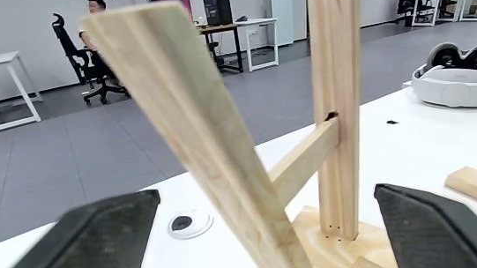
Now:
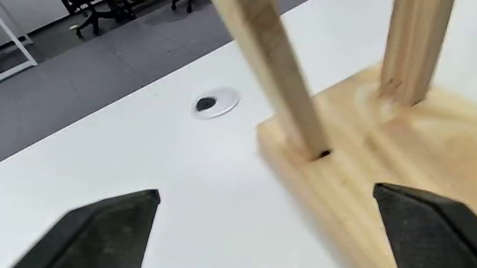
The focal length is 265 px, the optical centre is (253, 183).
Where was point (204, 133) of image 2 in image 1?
[176, 255]
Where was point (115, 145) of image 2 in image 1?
hidden
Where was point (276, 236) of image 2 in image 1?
out of view
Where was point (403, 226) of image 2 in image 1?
on the gripper
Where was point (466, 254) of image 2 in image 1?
on the gripper
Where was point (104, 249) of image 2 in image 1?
on the gripper
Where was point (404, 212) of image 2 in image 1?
on the gripper
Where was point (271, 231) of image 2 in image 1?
out of view
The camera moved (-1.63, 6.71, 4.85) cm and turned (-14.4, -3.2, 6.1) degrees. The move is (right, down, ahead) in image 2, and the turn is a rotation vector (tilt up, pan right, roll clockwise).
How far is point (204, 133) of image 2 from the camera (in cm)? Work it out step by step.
In image 1: (176, 255)
Lens distortion: small
With the camera's turn undone = (176, 255) rotated by (14.4, 3.2, -6.1) degrees = (199, 193)
Disparity in y = 193 - 133 = 60 px
Pixels from centre = 193 - 183 = 10 px
Depth = (focal length * move down - pixels from centre * move ahead) / disparity = (265 * 6.71 - 10 * 4.85) / 60 = (1778.15 - 48.5) / 60 = 1729.65 / 60 = 28.8 cm
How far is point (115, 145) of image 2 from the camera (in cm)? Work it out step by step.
In image 1: hidden, so can't triangulate
Depth by eye ~ 30.9 cm
